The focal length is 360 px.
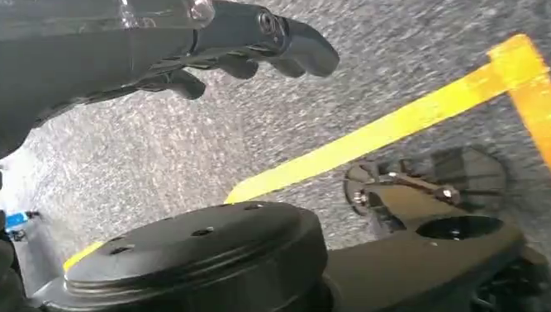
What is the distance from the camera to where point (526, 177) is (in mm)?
476

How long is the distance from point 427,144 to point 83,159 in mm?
1009

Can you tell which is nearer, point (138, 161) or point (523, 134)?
point (523, 134)

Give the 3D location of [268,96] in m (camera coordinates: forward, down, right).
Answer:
(0.682, -0.113, -0.016)

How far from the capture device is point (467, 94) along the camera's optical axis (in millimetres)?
500

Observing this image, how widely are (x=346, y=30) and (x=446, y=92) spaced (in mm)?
181

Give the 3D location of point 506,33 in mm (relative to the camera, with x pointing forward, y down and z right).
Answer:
(467, -155, 292)

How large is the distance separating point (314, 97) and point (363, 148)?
0.402 ft

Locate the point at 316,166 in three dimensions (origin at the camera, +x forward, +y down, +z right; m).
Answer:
(0.645, 0.019, 0.073)

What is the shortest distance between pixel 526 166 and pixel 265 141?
1.357ft

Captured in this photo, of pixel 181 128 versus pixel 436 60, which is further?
pixel 181 128

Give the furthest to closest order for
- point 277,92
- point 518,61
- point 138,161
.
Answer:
point 138,161, point 277,92, point 518,61

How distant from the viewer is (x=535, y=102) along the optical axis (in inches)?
18.18

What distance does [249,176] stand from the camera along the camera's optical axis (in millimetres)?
736

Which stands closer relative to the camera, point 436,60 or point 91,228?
point 436,60

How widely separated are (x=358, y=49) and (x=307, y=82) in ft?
0.335

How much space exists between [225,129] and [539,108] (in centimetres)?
52.5

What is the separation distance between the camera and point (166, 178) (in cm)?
88.5

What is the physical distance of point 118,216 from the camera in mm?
1029

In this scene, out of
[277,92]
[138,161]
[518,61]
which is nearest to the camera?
[518,61]

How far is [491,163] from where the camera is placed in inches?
19.42

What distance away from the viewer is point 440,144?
0.528 meters

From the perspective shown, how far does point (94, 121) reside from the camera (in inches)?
40.35
